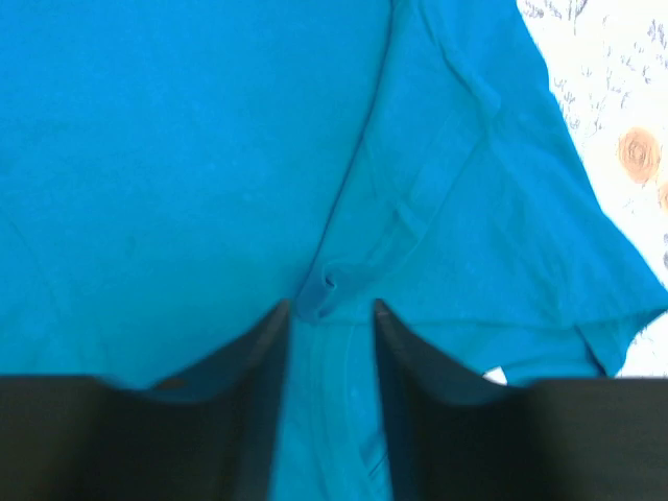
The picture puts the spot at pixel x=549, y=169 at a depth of 24.2 cm.
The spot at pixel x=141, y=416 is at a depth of 4.4 cm.
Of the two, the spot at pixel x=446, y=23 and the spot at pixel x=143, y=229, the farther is the spot at pixel x=446, y=23.
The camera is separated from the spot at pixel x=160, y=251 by 20.1 cm.
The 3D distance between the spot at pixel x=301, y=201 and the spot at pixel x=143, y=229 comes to 7.9 cm.
